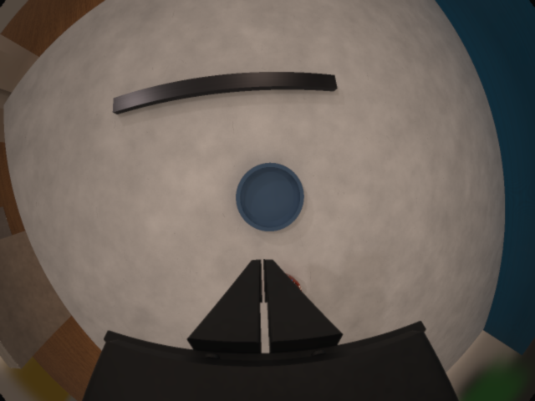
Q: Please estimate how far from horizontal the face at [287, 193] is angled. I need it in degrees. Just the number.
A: 0
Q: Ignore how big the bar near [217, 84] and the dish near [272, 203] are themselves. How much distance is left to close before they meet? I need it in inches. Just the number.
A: 3.3
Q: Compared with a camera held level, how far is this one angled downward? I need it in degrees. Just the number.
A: 79
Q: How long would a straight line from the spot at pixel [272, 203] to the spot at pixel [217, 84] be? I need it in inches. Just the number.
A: 5.6
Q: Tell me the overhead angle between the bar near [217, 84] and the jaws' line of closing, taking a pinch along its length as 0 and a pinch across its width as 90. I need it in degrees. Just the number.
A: 5
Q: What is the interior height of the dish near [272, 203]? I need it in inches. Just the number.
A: 0.3
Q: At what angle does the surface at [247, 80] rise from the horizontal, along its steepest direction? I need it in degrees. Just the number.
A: 0
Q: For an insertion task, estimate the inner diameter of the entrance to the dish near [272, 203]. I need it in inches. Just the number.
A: 2.5
